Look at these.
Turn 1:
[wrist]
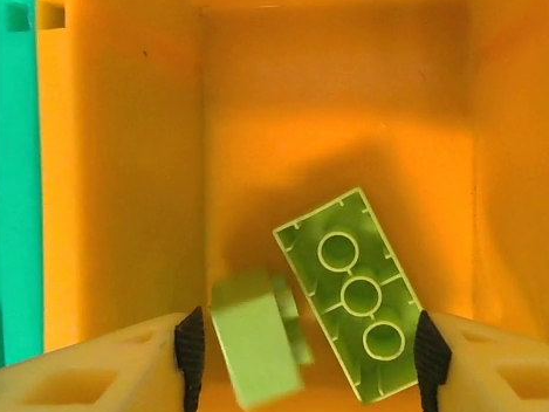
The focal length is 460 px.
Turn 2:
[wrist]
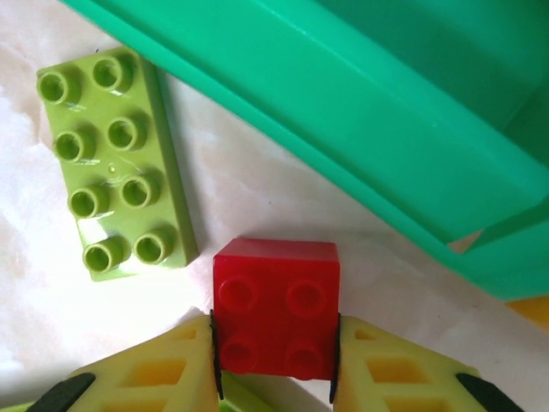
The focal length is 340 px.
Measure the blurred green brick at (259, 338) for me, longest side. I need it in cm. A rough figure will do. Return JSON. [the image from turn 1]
{"value_cm": 4}
